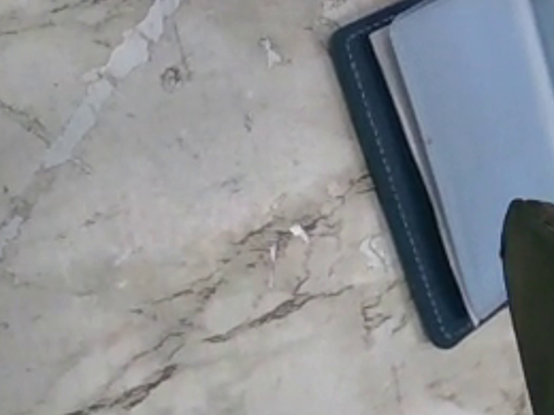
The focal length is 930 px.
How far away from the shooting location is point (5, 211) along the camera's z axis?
221 mm

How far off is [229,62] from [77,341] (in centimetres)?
8.1

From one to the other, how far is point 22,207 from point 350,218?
0.10 meters

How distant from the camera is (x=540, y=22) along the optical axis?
28.8cm

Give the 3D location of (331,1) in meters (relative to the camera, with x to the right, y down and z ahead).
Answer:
(0.015, -0.059, 0.259)

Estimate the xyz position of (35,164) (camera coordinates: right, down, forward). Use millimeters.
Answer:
(-58, -11, 223)

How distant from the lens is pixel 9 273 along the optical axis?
223mm

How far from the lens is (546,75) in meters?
0.29

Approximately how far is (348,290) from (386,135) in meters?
0.05

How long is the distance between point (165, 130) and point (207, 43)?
26mm

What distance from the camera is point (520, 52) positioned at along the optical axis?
0.28 metres

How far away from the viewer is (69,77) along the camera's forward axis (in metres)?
0.23

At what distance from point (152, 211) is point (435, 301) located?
93 mm

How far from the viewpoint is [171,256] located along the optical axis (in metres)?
0.24

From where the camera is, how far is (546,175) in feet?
0.97

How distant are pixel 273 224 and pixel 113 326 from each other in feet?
0.17

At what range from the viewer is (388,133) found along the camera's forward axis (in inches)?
10.48

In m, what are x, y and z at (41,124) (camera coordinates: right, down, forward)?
(-0.057, -0.020, 0.222)
